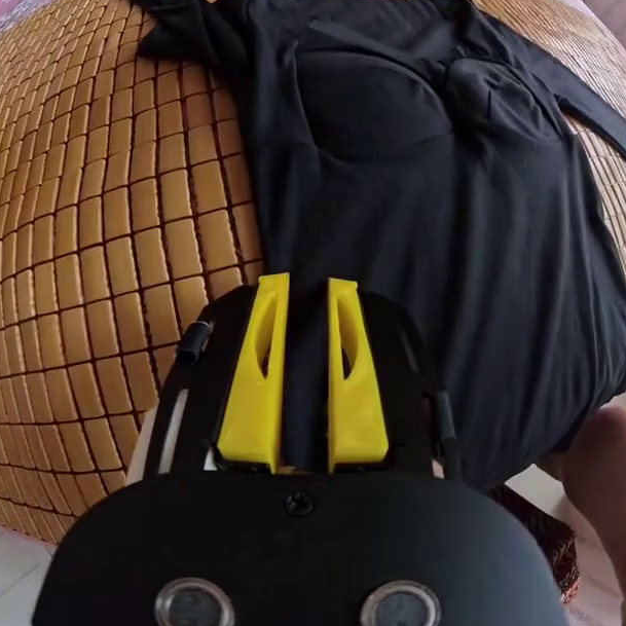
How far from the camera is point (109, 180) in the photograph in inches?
8.60

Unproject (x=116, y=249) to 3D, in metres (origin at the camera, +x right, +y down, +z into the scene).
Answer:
(-0.173, -0.052, 0.215)

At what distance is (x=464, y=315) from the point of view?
0.234 m

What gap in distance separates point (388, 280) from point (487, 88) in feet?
0.910

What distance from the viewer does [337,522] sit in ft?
0.158

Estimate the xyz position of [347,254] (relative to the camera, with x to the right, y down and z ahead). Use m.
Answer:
(0.028, -0.047, 0.227)

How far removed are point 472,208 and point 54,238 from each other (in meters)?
0.410

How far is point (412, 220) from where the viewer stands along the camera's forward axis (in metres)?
0.234

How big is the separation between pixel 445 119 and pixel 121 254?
0.342 m

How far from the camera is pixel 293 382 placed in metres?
0.213

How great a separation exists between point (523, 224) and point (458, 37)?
33.2 cm

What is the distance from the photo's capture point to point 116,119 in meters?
0.226

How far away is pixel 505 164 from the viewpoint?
0.243 meters

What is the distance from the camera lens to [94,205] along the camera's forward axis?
0.214 metres

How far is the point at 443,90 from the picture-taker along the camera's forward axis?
0.803ft

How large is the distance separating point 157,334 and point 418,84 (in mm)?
348

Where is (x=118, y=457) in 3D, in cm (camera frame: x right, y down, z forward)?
(-17.0, 13.4, 20.7)

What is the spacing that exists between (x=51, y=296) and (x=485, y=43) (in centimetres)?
66.5
